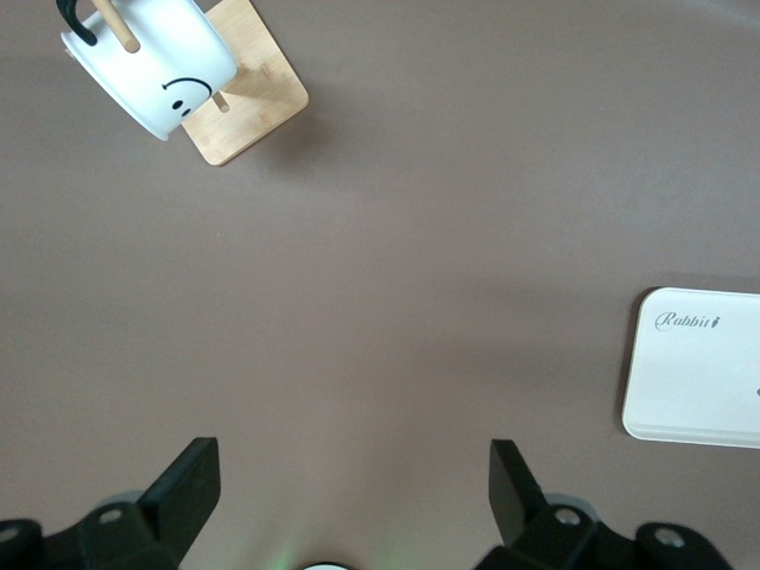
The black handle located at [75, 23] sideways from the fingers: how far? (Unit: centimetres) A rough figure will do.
Maybe 19cm to the left.
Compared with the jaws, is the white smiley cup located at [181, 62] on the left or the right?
It's left for the white smiley cup located at [181, 62].
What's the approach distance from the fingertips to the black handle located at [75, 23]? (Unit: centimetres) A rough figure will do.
About 16cm, forward only.
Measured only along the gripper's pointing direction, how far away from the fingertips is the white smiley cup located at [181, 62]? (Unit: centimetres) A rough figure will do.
19cm from the fingertips.
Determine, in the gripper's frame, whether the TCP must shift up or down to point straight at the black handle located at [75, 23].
In the end effector's frame, the vertical direction toward the black handle located at [75, 23] is up.
